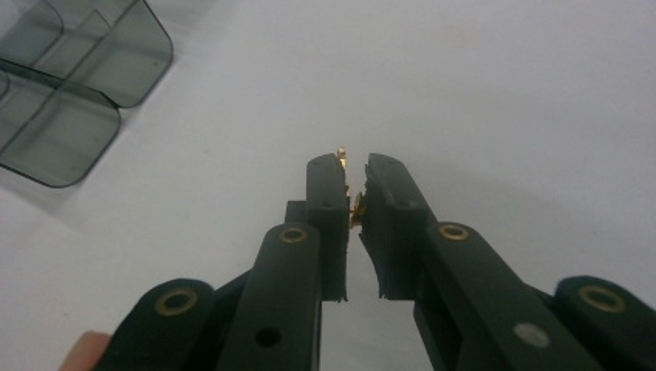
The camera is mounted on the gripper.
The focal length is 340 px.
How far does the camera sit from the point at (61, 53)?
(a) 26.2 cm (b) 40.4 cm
a

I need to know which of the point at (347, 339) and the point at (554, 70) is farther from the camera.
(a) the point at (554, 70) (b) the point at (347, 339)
a

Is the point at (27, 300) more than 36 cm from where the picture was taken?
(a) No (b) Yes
a

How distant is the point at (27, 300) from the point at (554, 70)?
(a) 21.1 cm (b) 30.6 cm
b

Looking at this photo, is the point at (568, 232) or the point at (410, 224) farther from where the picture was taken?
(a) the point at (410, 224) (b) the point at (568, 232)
b

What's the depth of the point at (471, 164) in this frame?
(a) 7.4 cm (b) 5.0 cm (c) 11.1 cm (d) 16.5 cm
d

